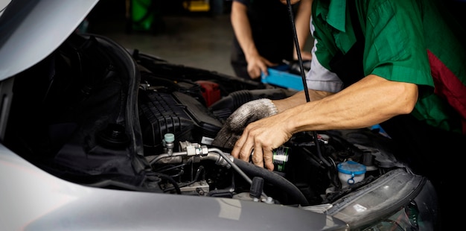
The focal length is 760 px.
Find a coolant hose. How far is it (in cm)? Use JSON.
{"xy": [272, 179], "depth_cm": 149.7}
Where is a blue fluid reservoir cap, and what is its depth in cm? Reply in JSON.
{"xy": [351, 168], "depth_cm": 158.8}
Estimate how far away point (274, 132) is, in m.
1.56
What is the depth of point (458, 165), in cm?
165.3
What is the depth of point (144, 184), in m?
1.30
